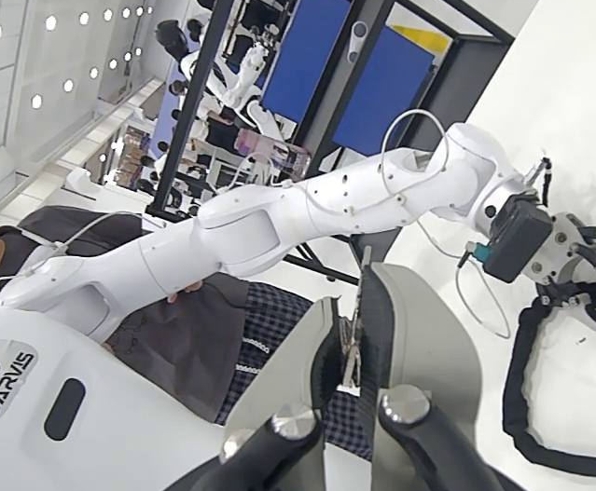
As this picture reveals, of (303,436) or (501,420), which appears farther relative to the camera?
(501,420)

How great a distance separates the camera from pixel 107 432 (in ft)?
1.429

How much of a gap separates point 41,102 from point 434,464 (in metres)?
7.601

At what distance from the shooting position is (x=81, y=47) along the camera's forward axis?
22.029 feet

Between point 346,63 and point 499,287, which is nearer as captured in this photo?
point 499,287

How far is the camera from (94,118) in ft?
22.548

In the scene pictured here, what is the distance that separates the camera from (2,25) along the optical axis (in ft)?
18.365

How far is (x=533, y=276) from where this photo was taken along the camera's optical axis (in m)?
0.453

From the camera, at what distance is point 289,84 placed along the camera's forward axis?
2361 mm

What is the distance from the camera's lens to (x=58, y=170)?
6517 mm

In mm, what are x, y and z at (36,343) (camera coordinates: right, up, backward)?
(-253, -96, -458)

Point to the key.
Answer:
(347, 347)

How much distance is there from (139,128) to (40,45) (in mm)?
1520

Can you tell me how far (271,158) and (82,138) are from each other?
6209 millimetres

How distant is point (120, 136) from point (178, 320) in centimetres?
594.2

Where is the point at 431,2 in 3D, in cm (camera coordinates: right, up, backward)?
(75.2, 140.1, -263.0)

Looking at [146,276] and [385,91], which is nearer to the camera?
[146,276]

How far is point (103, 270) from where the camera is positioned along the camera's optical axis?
617 mm
